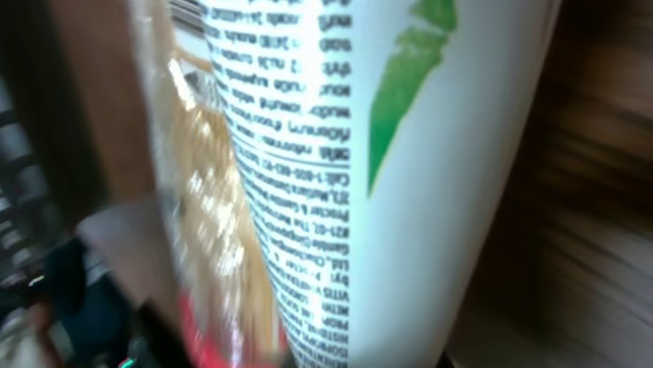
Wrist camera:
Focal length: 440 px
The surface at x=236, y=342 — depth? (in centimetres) 19.3 centimeters
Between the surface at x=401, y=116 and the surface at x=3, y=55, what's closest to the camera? the surface at x=401, y=116
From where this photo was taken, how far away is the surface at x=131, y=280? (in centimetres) 48.2 centimeters
